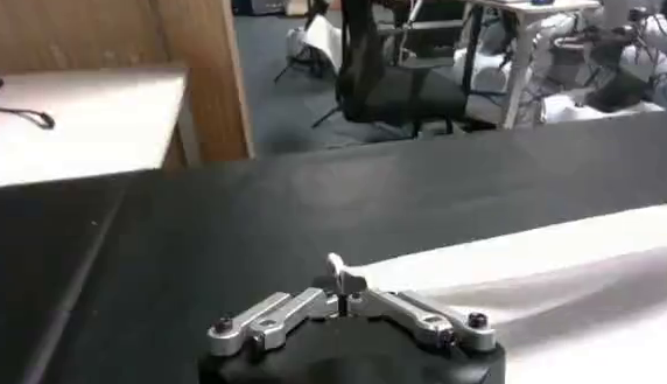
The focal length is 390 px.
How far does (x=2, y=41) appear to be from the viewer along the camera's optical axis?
3.399ft

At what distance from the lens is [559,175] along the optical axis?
506 mm

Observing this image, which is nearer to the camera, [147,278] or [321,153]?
[147,278]

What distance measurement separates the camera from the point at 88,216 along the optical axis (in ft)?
1.490

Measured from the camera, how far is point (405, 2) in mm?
2093

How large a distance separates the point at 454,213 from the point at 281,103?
2.648 meters

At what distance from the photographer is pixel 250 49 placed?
423.2 centimetres

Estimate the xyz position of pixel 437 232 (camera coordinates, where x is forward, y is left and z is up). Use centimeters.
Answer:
(42.2, -11.3, -4.4)

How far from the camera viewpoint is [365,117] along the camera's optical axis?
66.39 inches

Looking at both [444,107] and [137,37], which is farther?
[444,107]

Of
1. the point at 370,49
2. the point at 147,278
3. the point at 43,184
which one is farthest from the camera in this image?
the point at 370,49

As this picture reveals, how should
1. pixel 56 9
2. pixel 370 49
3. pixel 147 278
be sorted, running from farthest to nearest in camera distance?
pixel 370 49
pixel 56 9
pixel 147 278

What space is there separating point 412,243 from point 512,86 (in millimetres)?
1719

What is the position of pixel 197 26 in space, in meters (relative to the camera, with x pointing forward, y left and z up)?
(0.951, 0.343, 0.417)

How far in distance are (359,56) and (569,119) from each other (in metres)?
1.157

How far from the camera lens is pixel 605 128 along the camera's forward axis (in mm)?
606

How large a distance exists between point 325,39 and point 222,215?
310.6 cm

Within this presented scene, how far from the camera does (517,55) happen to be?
177.7 cm

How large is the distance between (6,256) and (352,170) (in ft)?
1.350

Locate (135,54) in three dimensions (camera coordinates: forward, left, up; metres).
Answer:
(1.146, 0.604, 0.420)

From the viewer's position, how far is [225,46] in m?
0.897

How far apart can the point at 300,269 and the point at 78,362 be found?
0.199 m

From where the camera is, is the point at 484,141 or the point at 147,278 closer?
the point at 147,278
